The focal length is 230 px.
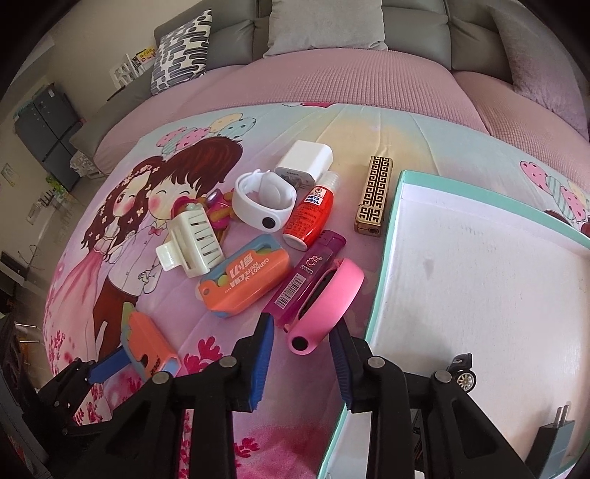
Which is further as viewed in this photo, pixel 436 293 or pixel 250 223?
pixel 250 223

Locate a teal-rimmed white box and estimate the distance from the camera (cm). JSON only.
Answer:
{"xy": [479, 276], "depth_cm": 13.0}

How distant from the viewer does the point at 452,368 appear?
9.0cm

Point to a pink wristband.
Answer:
[325, 299]

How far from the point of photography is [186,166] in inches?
10.28

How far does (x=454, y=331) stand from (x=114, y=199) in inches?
18.80

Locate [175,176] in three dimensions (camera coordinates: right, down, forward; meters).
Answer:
(-0.166, -0.113, 0.257)

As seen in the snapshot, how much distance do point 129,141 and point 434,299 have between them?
3.126 feet

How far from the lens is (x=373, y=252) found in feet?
0.54

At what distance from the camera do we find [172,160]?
0.917ft

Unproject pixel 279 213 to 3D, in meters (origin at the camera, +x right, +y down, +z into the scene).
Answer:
(-0.014, -0.034, 0.159)

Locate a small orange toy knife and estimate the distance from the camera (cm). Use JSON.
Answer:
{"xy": [243, 279], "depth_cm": 15.4}

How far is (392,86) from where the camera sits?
296 millimetres

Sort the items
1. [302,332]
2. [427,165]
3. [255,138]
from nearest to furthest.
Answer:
1. [302,332]
2. [427,165]
3. [255,138]

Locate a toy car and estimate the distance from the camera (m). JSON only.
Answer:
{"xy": [462, 372], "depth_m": 0.084}

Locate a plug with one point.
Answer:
[556, 427]

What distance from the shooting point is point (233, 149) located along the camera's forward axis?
25.5 centimetres

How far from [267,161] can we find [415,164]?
6.11 inches

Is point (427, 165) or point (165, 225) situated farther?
point (165, 225)

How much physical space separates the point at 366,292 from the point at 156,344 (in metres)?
0.16

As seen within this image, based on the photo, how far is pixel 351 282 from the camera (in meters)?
0.10

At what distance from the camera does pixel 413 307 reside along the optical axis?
0.14 m

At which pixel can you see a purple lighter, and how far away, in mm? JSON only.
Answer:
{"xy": [305, 279], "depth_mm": 156}
